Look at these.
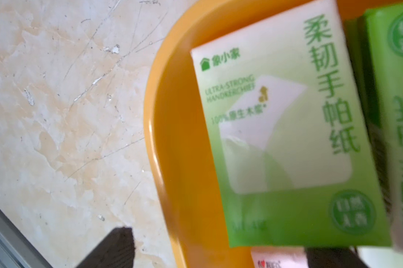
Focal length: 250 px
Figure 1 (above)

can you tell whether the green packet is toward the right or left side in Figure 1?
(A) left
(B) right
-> B
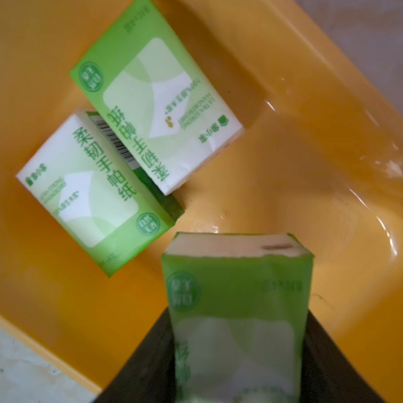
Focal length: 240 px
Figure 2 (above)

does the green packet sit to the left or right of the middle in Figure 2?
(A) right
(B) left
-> B
